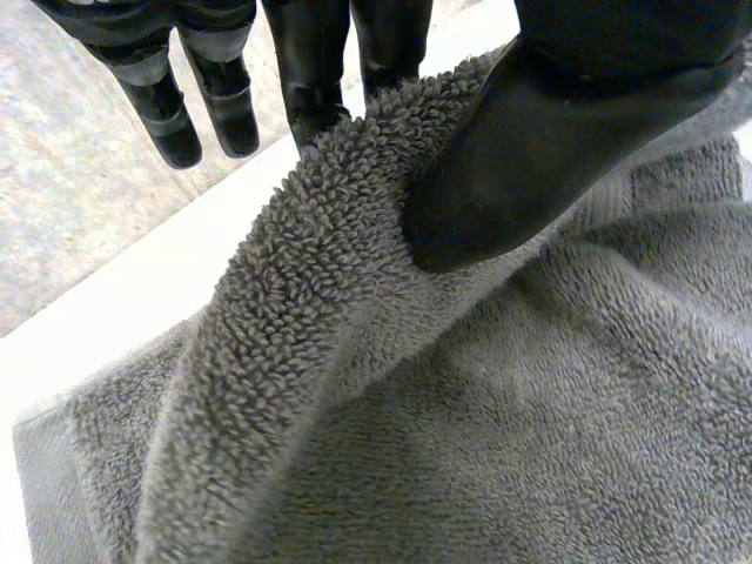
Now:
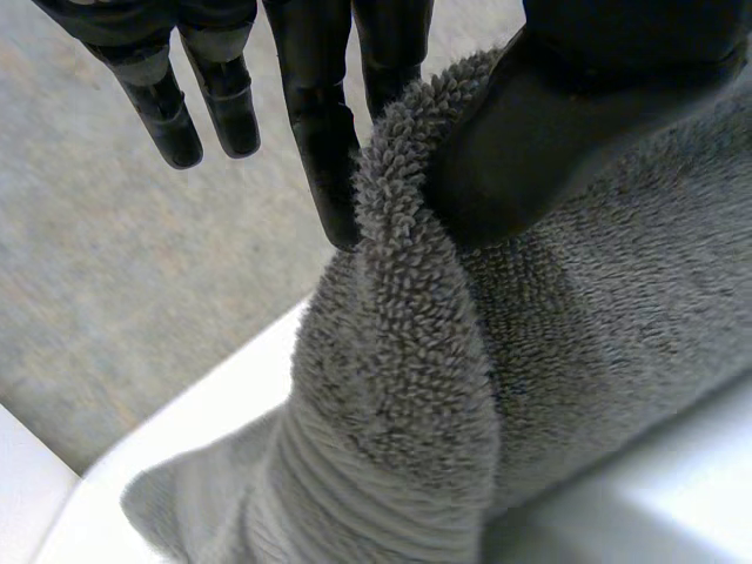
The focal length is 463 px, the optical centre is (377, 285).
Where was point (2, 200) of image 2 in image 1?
out of view
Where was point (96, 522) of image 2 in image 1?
out of view
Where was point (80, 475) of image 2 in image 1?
out of view
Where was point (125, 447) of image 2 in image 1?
out of view
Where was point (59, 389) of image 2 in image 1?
out of view
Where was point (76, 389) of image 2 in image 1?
out of view
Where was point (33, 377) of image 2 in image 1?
out of view
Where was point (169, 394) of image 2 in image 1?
out of view
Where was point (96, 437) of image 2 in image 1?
out of view
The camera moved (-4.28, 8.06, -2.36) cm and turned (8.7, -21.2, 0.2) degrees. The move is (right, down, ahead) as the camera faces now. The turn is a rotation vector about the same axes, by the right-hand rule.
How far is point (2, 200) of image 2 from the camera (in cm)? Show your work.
Same point in image 1: out of view, so can't triangulate
Estimated depth ≈ 54.1 cm
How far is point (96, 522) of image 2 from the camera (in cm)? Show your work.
Same point in image 1: out of view, so can't triangulate
Estimated depth ≈ 41.1 cm
